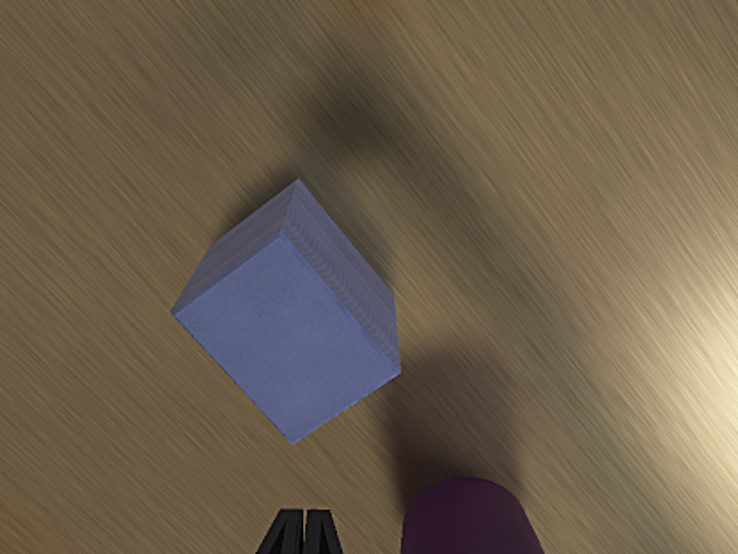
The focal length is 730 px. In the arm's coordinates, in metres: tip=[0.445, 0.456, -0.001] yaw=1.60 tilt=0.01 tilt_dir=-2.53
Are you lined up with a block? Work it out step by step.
Block: pixel (293, 313)
Going straight down, the gripper lands at: (328, 329)
Offset right in the picture ≈ -0.010 m
Offset up in the picture ≈ 0.004 m
Picture right, in the arm's axes = (cos(yaw), sin(yaw)) = (cos(1.60), sin(1.60)) = (-0.029, 1.000)
Picture up, in the arm's axes = (-sin(yaw), cos(yaw)) = (-1.000, -0.029)
Move = offset right × picture right + offset up × picture up = -0.010 × (-0.029, 1.000) + 0.004 × (-1.000, -0.029) = (-0.004, -0.010) m
Target = tip + move = (0.445, 0.456) + (-0.004, -0.010) = (0.441, 0.446) m
Distance to move = √((-0.004)² + (-0.010)²) = 0.011 m
Lined up (within 0.02 m)? 0.011 < 0.02, so yes
